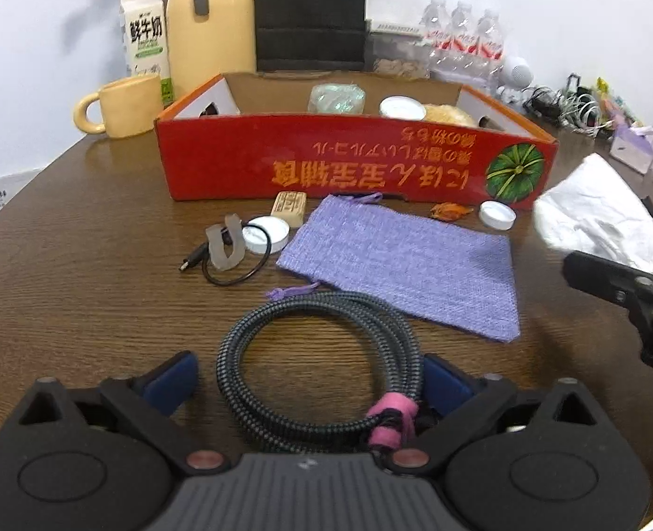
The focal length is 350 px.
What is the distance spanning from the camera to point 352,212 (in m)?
0.249

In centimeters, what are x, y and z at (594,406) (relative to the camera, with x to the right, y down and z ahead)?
(7.3, 3.7, 6.9)

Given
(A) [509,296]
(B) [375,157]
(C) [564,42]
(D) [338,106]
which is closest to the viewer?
(A) [509,296]

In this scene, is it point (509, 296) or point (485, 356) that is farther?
point (509, 296)

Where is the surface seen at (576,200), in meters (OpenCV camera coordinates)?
(0.128, -0.034, 0.144)

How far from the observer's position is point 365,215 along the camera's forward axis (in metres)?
0.248

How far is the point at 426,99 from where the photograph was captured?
427mm

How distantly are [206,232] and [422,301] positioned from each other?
5.48 inches

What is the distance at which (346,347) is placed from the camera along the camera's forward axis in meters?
0.168

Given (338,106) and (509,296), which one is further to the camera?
(338,106)

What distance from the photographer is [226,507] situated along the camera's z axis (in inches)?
1.75

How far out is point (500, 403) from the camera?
7.8 centimetres

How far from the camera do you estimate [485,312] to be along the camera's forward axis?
18.1cm

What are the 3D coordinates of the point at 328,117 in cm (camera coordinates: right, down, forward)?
(0.2, -10.1, 22.6)

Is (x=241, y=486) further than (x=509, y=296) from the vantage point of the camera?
No

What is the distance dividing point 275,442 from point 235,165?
0.198m

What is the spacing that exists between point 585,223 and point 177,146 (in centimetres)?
26.5

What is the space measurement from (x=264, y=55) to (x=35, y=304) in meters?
0.565

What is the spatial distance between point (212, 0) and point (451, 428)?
53.7 centimetres

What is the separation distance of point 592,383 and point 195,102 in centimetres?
38.5

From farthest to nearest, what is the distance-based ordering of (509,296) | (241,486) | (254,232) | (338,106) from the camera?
(338,106), (254,232), (509,296), (241,486)

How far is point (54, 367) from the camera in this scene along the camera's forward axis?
142 mm

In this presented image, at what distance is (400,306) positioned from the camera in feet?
0.596
